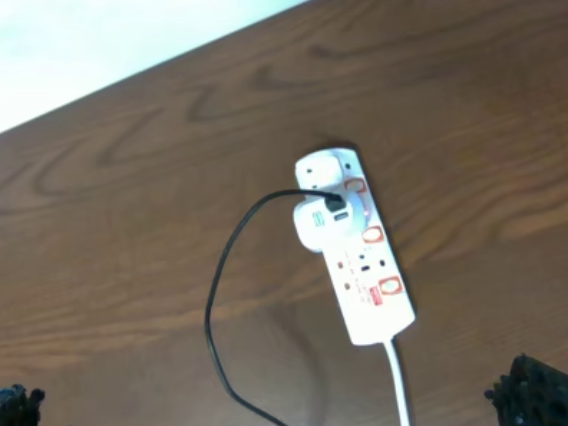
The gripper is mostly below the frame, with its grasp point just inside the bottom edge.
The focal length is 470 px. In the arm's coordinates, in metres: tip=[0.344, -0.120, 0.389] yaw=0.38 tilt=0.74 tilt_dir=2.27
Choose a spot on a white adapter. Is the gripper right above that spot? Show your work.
White adapter: pixel (340, 228)
Going straight down, the gripper lands at: (363, 377)
Offset right in the image ~ -0.011 m
Offset up in the image ~ 0.139 m
Image right, in the arm's axes = (cos(yaw), sin(yaw)) = (cos(0.38), sin(0.38)) = (0.929, 0.371)
Image up, in the arm's axes = (-sin(yaw), cos(yaw)) = (-0.371, 0.929)
Move = offset right * image right + offset up * image up = -0.011 * (0.929, 0.371) + 0.139 * (-0.371, 0.929) = (-0.062, 0.125) m
Target = tip + move = (0.344, -0.120) + (-0.062, 0.125) = (0.282, 0.005) m
Length of the move = sqrt((-0.062)**2 + 0.125**2) = 0.140 m
Lined up (within 0.02 m)? 0.140 >= 0.02, so no
